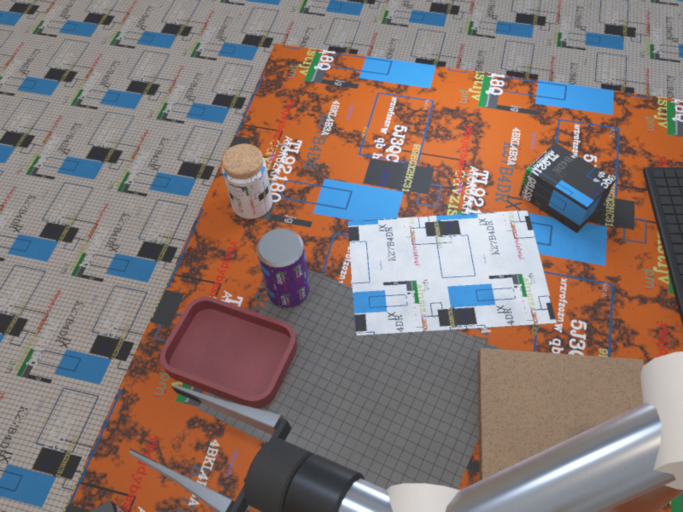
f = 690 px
The distance separating the box @ (566,187) and the spot at pixel (84,283) is roughly 55.2 in.
The distance from the camera to the tray @ (230,352) is 39.7 in.
The offset in depth of the spot at pixel (84,283) relative to the jar @ (247,181) is 35.0 in.
distance from the spot at pixel (231,206) to the tray @ (230,352) is roughly 10.4 in
The depth gap between the spot at pixel (376,219) and the farther spot at pixel (6,206) is 38.7 in.
The box @ (566,187) appears at a camera distance of 42.3 in.
In the comparison between the spot at pixel (44,185) and the spot at pixel (553,452), the closer to the camera is the spot at pixel (553,452).
Of the two, the spot at pixel (231,206) and the spot at pixel (65,240), the one nearest the camera is the spot at pixel (231,206).
